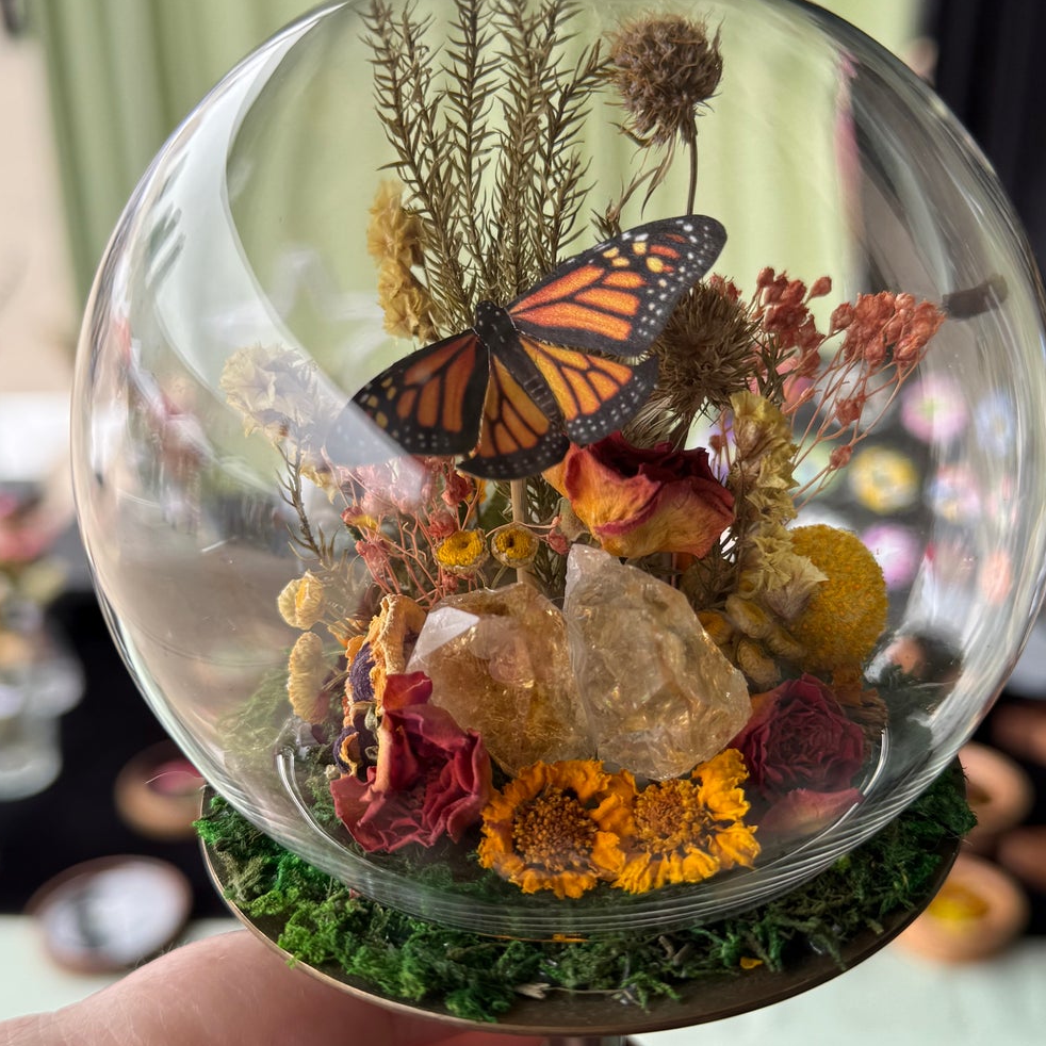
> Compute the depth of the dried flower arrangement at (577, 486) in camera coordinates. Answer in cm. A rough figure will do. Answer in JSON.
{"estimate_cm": 25}
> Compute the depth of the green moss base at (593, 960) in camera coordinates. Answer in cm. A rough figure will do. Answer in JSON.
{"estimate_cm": 26}
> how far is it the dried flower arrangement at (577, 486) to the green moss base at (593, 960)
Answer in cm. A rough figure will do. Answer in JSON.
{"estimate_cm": 7}
